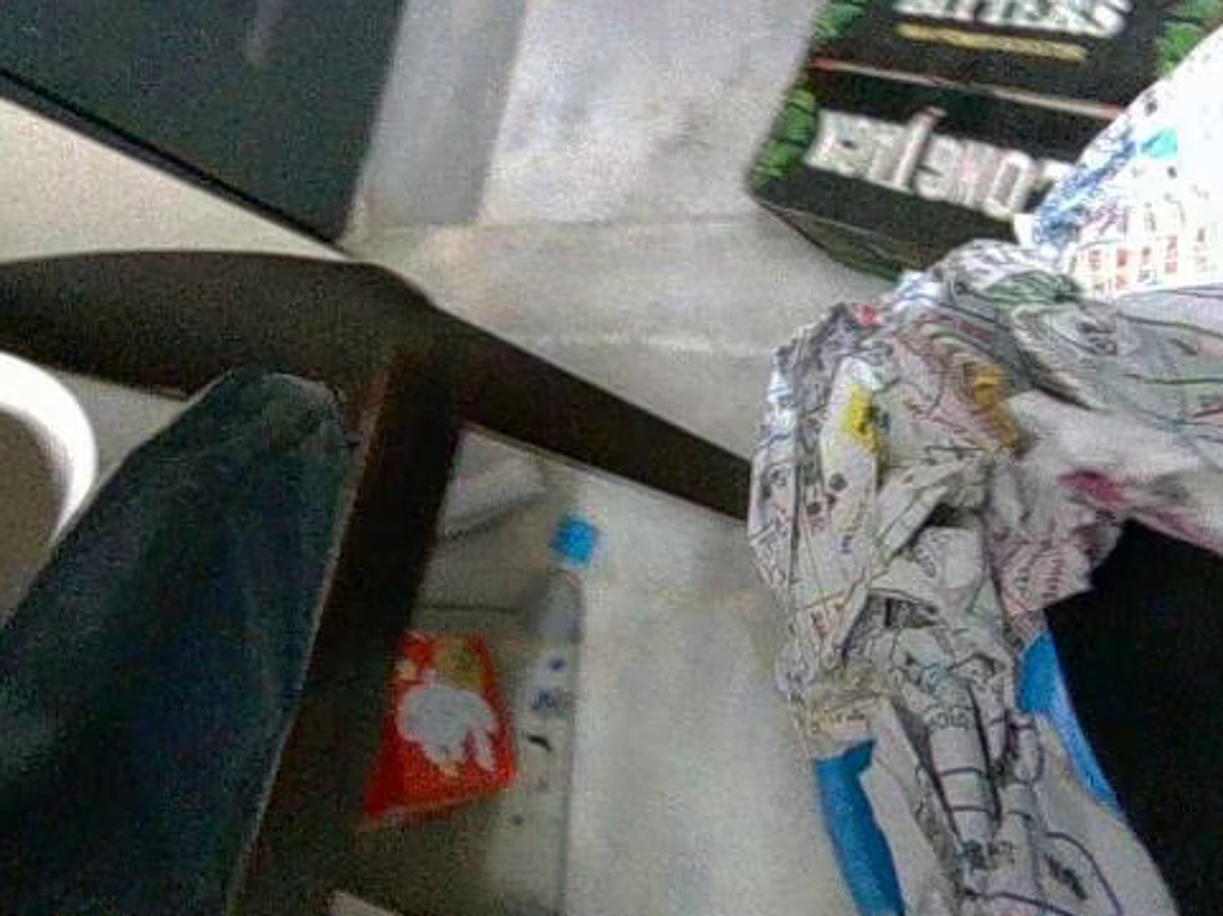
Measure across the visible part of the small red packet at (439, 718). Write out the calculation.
True size ≈ 11.5 cm
Opposite edges: (439, 634), (439, 807)
Size in pixels = 807 − 634 = 173 px
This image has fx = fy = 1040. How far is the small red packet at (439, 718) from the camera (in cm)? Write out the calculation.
Distance = focal length × true size ÷ size in pixels = 1040 × 11.5 ÷ 173 = 69.1 cm
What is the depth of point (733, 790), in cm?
67.3
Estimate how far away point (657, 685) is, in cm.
71.9
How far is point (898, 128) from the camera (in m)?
0.580
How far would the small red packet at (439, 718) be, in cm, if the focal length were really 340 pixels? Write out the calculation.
Distance = focal length × true size ÷ size in pixels = 340 × 11.5 ÷ 173 = 22.6 cm
